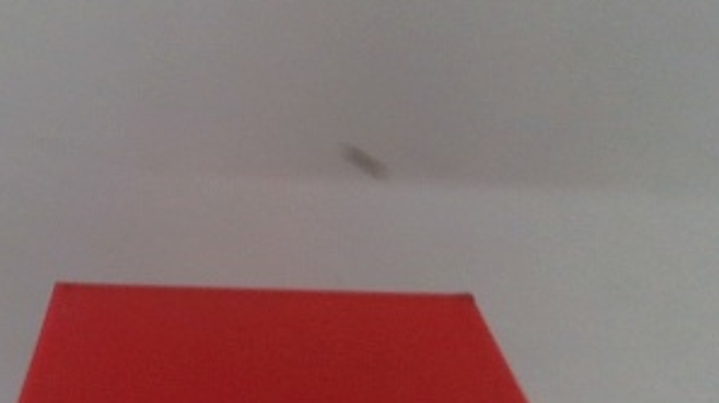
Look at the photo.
The spot at [372, 15] appears at a camera distance of 18 cm.
Seen from the camera, the spot at [266, 392] lies at a depth of 12 cm.
The spot at [160, 215] sits 19 cm from the camera.
The camera's distance to the spot at [478, 348] comes out to 14 cm.
The depth at the spot at [645, 382] is 21 cm.
In this image, the depth of the spot at [182, 177] is roughly 18 cm.
